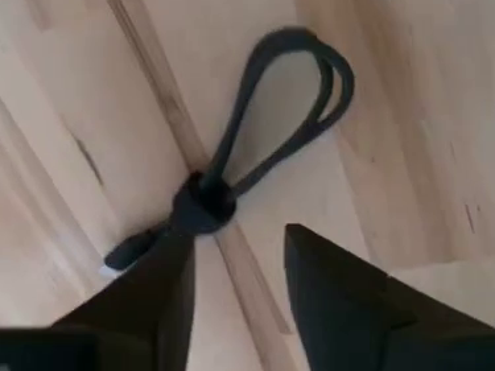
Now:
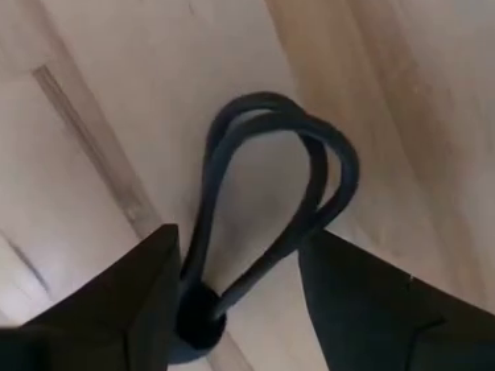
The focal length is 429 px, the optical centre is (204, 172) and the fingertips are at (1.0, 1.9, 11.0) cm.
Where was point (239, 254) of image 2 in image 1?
[250, 159]
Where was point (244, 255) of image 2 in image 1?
[253, 154]
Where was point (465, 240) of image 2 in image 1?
[424, 151]
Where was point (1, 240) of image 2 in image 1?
[68, 134]
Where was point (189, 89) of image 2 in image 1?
[223, 20]
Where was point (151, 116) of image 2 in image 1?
[193, 41]
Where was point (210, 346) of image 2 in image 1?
[222, 224]
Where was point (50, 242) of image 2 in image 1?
[107, 140]
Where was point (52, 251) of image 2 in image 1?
[108, 147]
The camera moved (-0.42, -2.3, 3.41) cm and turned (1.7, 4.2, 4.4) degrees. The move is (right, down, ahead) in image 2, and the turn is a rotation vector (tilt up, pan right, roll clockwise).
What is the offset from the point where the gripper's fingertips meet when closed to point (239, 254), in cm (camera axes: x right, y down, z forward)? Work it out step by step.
In image 1: (250, 159)
Lens distortion: small
With the camera's turn undone = (250, 159) rotated by (-1.7, -4.2, -4.4) degrees = (218, 169)
Shift in y = 169 - 254 = -85 px
Pixels from centre = 169 - 172 = -3 px
Depth = (focal length * move down - pixels from centre * move ahead) / shift = (429 * (-2.3) - (-3) * 3.41) / (-85) = (-986.7 - (-10.23)) / (-85) = -976.47 / (-85) = 11.5 cm
Right of the camera = (x - centre x) * depth / focal length = (239 - 204) * 11.5 / 429 = 0.9 cm
Down from the camera = (y - centre y) * depth / focal length = (254 - 172) * 11.5 / 429 = 2.2 cm
Offset = (right, down, depth) - fingertips = (0.9, 2.2, 11.5) - (1.0, 1.9, 11.0) = (-0.1, 0.3, 0.5) cm
If I closed now, would that point be between the fingertips? yes
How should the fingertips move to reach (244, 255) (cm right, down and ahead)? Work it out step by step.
In image 1: (253, 154)
Lens distortion: small
With the camera's turn undone = (253, 154) rotated by (-1.7, -4.2, -4.4) degrees = (220, 164)
Shift in y = 164 - 255 = -91 px
Pixels from centre = 164 - 172 = -8 px
Depth = (focal length * move down - pixels from centre * move ahead) / shift = (429 * (-2.3) - (-8) * 3.41) / (-91) = (-986.7 - (-27.28)) / (-91) = -959.42 / (-91) = 10.5 cm
Right of the camera = (x - centre x) * depth / focal length = (244 - 204) * 10.5 / 429 = 1.0 cm
Down from the camera = (y - centre y) * depth / focal length = (255 - 172) * 10.5 / 429 = 2.0 cm
Offset = (right, down, depth) - fingertips = (1.0, 2.0, 10.5) - (1.0, 1.9, 11.0) = (0.0, 0.1, -0.5) cm
If I closed now, would that point be between the fingertips? yes
